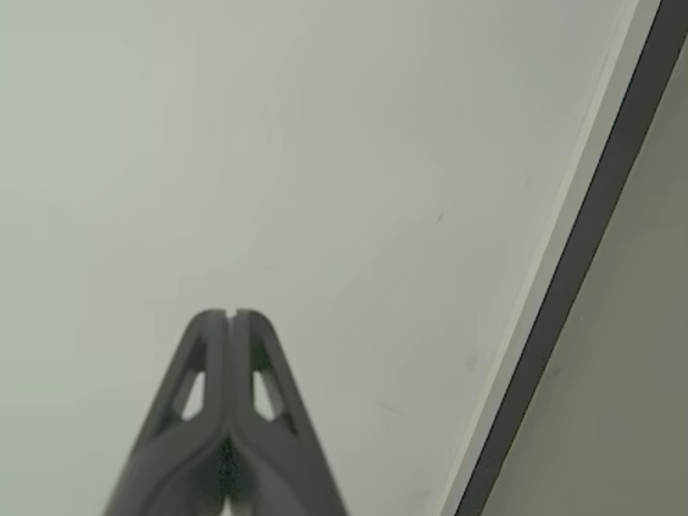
how much farther the spot at pixel (463,259) is than the spot at pixel (366,96) = 12.4 cm
camera range to the spot at pixel (27,408) = 80.3 cm
the spot at pixel (29,22) vs the spot at pixel (259,138) nearer = The spot at pixel (29,22)
camera depth of the spot at pixel (118,220) = 70.4 cm
